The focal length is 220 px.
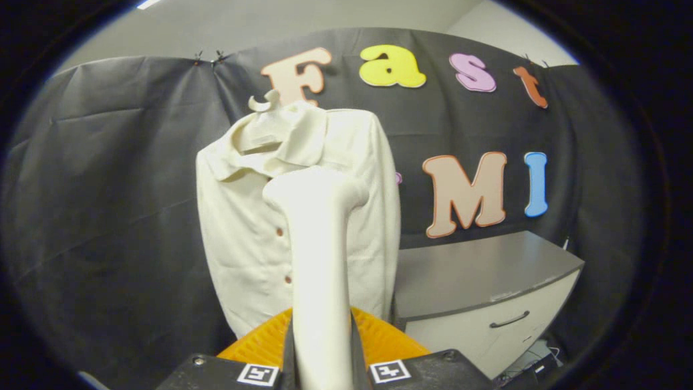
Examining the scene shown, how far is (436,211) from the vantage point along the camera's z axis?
0.704 metres

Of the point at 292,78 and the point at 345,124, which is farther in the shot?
the point at 292,78

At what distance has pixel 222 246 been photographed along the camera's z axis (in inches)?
14.80

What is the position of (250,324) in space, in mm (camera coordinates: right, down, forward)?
(-210, 324, 368)

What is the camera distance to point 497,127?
25.39 inches

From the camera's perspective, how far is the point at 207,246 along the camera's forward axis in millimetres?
396

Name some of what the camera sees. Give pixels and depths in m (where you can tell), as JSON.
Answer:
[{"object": "cream garment steamer", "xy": [321, 253]}, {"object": "white hanger", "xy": [262, 107]}, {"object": "cream short-sleeved shirt", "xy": [240, 239], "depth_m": 0.373}, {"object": "low cabinet", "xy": [482, 280], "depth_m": 0.370}]

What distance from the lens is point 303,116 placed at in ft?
1.149

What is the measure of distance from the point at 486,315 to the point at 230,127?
0.944m

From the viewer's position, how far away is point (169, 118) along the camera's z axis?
492mm

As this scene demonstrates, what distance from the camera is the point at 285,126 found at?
0.364 m

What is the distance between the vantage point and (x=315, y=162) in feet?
1.156

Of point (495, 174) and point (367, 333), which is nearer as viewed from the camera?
point (367, 333)

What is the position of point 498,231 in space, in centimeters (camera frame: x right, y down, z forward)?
(60.6, 14.0, 70.2)

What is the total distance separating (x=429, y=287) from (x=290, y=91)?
2.519 ft

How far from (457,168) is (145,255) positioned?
1005 millimetres

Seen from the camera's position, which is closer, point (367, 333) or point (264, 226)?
point (367, 333)

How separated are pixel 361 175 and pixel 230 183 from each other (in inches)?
9.52
